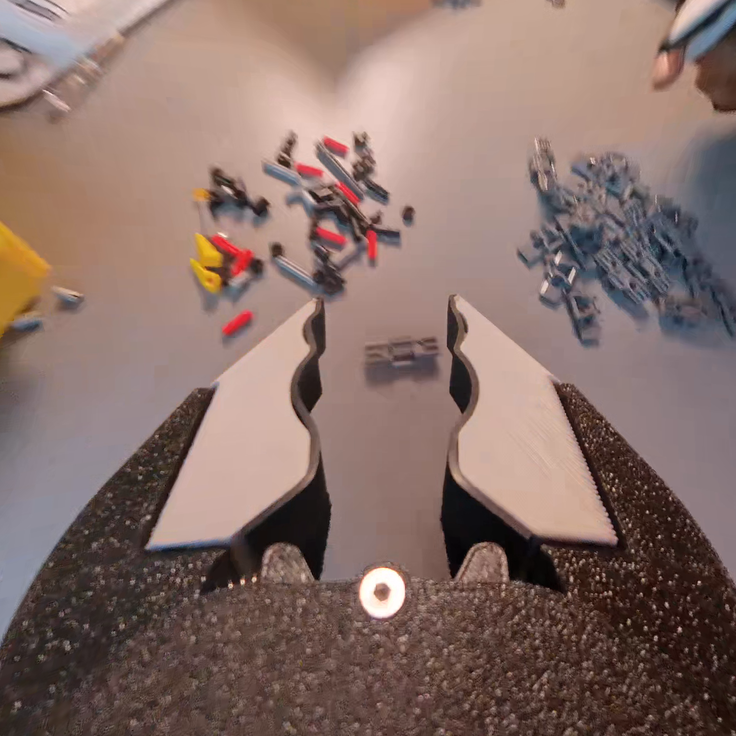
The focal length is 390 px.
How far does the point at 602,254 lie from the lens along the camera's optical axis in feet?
0.726

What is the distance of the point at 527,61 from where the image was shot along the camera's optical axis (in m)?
0.265

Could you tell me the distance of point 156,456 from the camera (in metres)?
0.080

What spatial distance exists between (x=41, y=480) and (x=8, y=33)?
24.5cm

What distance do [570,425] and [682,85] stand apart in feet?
1.178

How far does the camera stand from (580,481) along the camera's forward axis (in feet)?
0.231

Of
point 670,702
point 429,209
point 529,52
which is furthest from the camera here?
point 529,52

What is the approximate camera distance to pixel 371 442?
0.190m

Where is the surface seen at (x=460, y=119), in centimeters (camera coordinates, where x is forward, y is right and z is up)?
(24.6, 6.3, 16.5)

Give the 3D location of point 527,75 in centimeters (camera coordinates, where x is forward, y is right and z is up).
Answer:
(26.1, 11.6, 21.1)

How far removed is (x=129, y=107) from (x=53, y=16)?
0.055 metres

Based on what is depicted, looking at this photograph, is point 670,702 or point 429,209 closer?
point 670,702

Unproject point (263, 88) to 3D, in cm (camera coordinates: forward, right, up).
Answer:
(23.9, -6.3, 17.5)

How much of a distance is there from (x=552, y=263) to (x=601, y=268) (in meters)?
0.033

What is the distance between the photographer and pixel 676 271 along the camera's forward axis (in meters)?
0.228

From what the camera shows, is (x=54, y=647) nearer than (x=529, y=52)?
Yes

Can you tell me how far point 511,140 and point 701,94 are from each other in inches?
6.85

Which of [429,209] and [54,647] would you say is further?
[429,209]

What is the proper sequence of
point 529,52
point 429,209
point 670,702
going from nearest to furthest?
point 670,702, point 429,209, point 529,52

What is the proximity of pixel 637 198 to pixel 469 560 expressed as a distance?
0.276 metres

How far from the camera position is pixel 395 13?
26.6 centimetres

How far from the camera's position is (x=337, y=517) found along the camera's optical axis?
181mm

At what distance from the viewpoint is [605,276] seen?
223 millimetres
